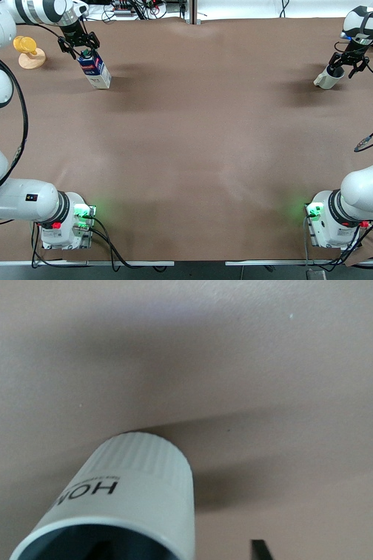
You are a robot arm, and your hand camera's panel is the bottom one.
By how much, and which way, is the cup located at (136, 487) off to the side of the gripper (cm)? left by 2.0 centimetres
